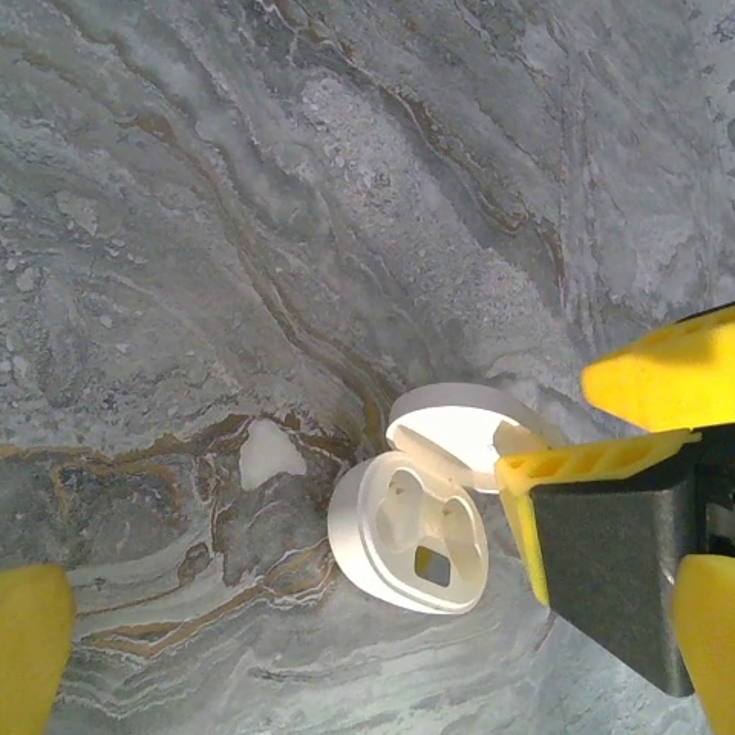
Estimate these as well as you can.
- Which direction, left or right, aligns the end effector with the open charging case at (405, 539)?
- Right, as far as I can tell.
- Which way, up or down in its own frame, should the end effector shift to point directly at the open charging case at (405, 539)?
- It's down in the gripper's frame.
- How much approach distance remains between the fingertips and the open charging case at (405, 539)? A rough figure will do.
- About 0.06 meters along the axis.
